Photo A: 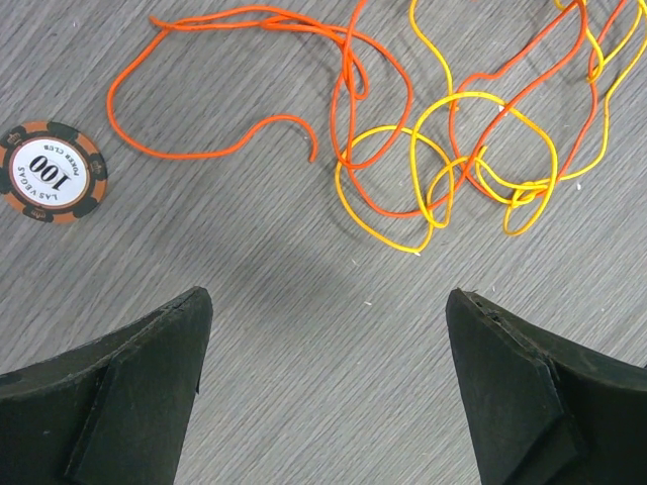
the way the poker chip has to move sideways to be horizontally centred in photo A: right.
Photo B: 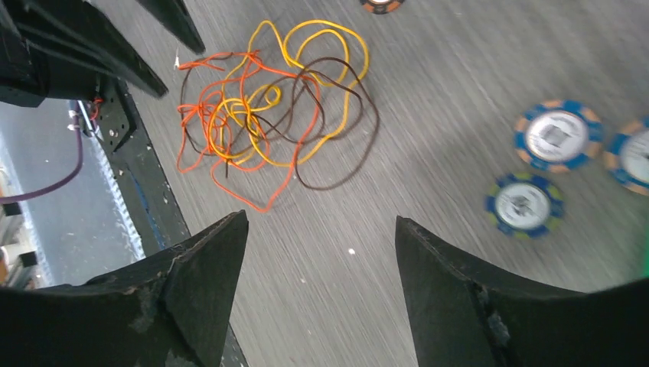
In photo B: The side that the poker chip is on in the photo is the right.
